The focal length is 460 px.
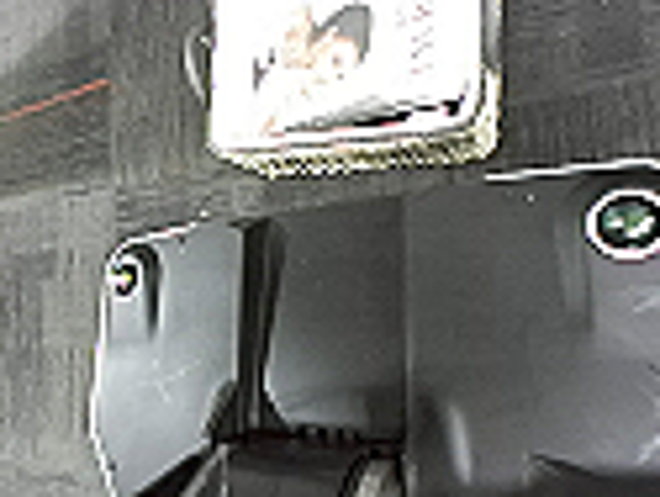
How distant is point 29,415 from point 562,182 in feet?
3.958

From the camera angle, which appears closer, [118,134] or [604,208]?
[604,208]

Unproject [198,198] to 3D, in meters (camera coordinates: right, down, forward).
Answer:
(-0.260, -0.099, 0.890)

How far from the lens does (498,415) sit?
15.02 inches

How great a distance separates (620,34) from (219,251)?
585 mm

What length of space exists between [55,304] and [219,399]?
2.470ft

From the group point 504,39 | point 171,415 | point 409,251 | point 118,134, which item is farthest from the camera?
point 118,134

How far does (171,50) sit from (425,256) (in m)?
0.782

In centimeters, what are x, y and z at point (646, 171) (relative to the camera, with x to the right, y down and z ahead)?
(24.4, -5.9, 37.6)

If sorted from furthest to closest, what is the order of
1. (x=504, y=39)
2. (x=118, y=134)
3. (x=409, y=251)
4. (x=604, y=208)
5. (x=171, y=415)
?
1. (x=118, y=134)
2. (x=504, y=39)
3. (x=171, y=415)
4. (x=409, y=251)
5. (x=604, y=208)

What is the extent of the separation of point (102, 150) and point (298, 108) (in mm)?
569

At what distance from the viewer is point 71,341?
39.56 inches

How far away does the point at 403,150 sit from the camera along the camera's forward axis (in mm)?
618

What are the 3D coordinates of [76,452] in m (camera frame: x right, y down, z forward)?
(-0.562, 0.451, 0.974)

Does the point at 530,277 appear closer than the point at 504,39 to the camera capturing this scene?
Yes

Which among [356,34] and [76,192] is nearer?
[356,34]

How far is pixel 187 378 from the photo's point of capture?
1.704ft

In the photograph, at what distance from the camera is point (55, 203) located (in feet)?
3.466

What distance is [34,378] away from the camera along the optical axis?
3.435ft

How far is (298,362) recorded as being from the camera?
0.498 metres

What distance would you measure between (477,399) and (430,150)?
345mm

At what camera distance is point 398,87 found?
0.595 metres

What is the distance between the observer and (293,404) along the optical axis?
48.8 centimetres
